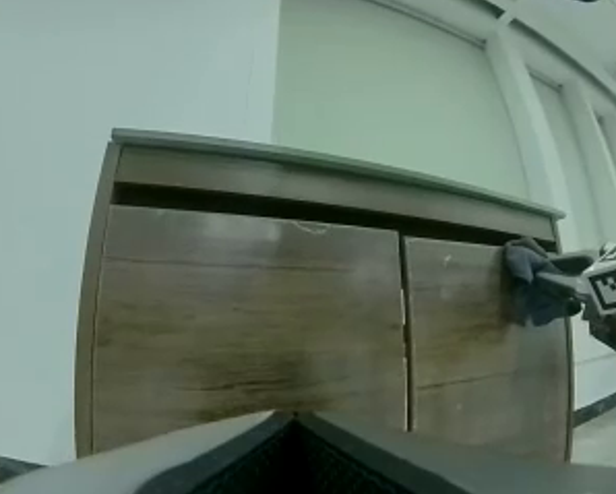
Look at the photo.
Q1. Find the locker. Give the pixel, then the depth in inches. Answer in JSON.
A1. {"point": [244, 329], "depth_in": 12}

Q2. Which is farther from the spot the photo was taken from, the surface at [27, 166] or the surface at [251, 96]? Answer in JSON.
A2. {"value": "surface at [251, 96]"}

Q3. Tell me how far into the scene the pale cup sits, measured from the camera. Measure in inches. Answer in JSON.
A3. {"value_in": null}

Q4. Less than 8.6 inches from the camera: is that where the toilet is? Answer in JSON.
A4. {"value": null}

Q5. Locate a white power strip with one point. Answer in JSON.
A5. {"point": null}

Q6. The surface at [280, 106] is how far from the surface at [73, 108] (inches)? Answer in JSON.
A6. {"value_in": 31}

